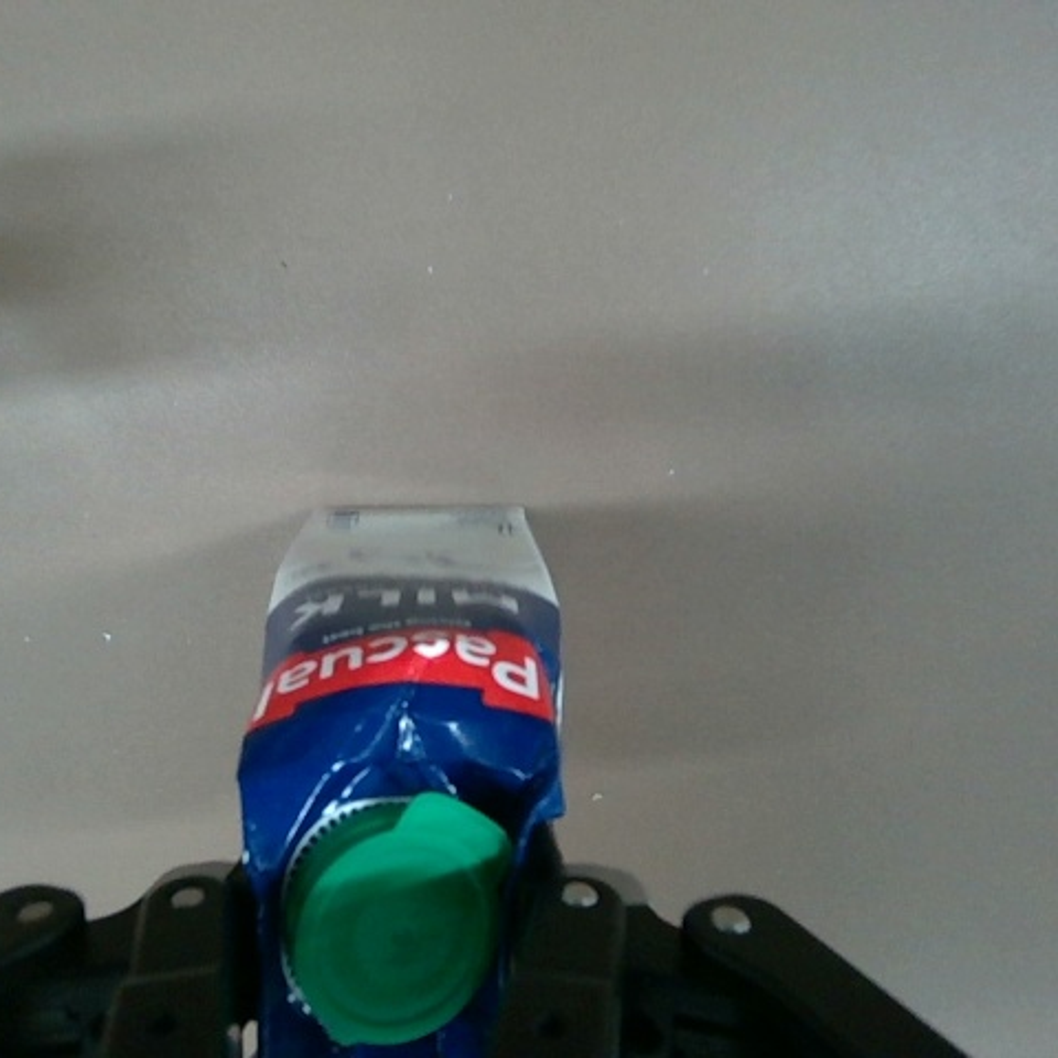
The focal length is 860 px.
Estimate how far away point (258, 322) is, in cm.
29.4
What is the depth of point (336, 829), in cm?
12.7
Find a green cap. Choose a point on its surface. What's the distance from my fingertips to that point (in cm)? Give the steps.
Where the fingertips would meet: pixel (416, 861), depth ≈ 16.4 cm
Green cap: pixel (397, 918), depth ≈ 12.4 cm
Forward = object depth - fingertip depth = 12.4 - 16.4 = -4.0 cm
Right of the fingertips ≈ 0.0 cm
Down from the fingertips ≈ -0.7 cm
Total distance = √(forward² + right² + down²) = √((-4.0)² + 0.0² + (-0.7)²) = 4.1 cm
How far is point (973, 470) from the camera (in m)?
0.310
